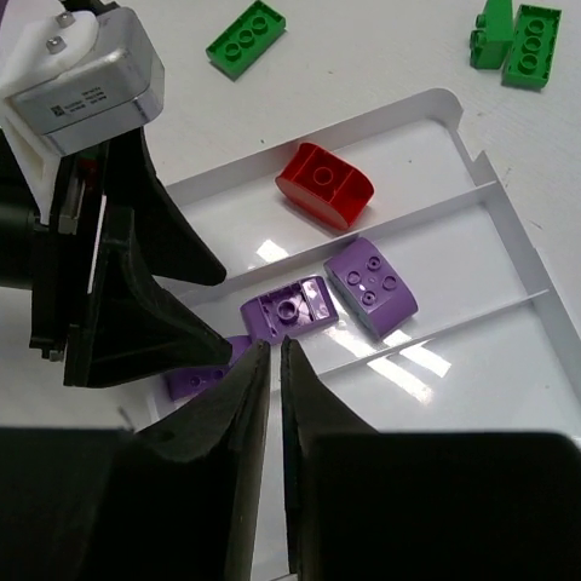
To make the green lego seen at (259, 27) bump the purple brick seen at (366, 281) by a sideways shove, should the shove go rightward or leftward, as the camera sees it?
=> rightward
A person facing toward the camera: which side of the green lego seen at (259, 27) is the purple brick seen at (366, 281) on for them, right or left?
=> left
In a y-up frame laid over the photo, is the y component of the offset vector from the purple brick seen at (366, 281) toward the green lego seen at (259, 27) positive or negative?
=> positive
